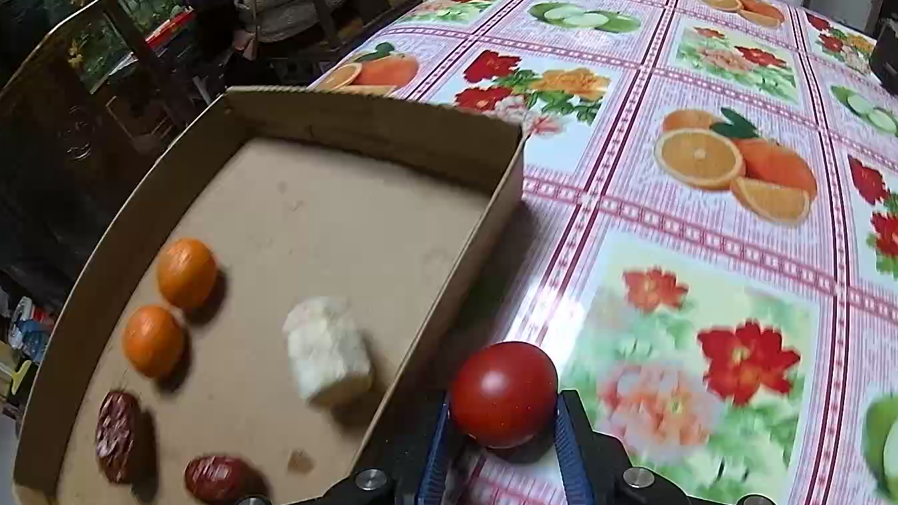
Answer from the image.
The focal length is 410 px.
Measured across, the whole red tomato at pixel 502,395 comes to 3.0cm.
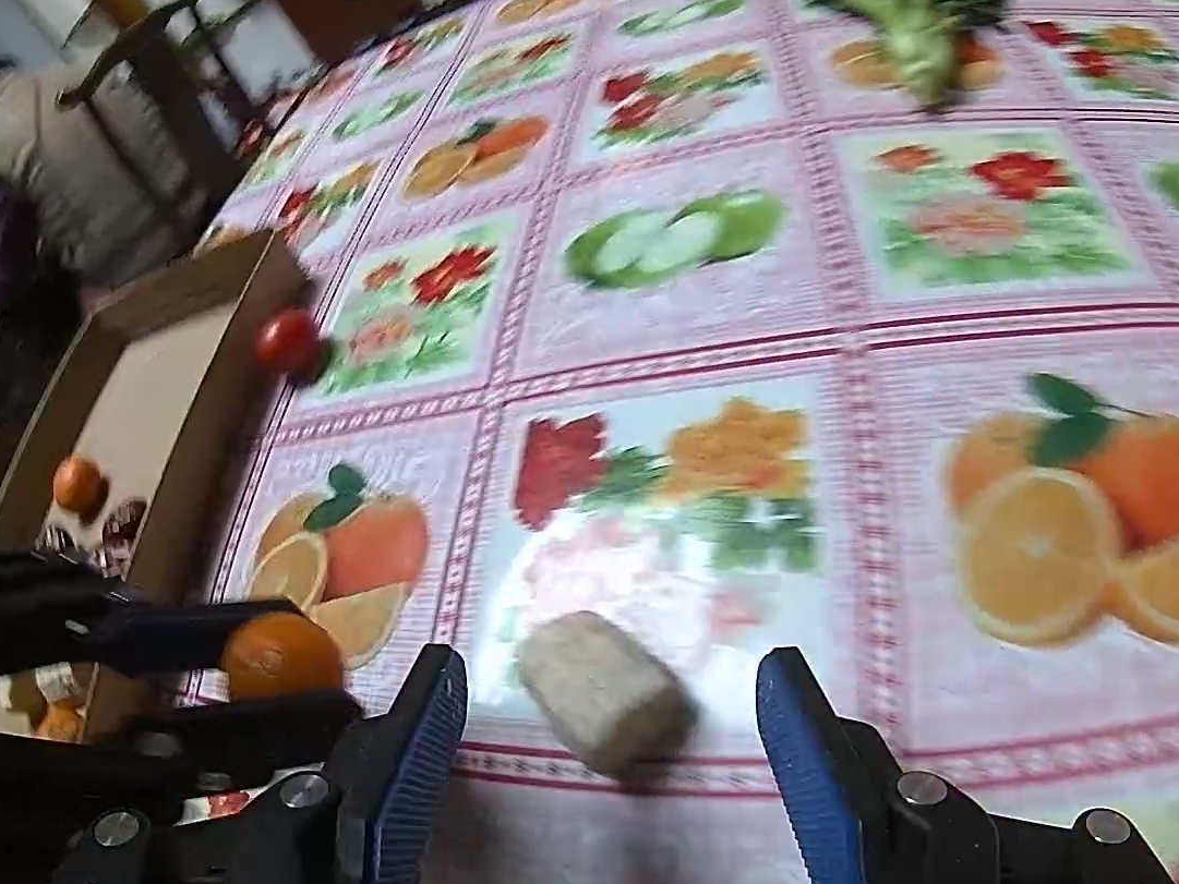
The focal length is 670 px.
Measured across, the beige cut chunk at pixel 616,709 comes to 2.7cm.
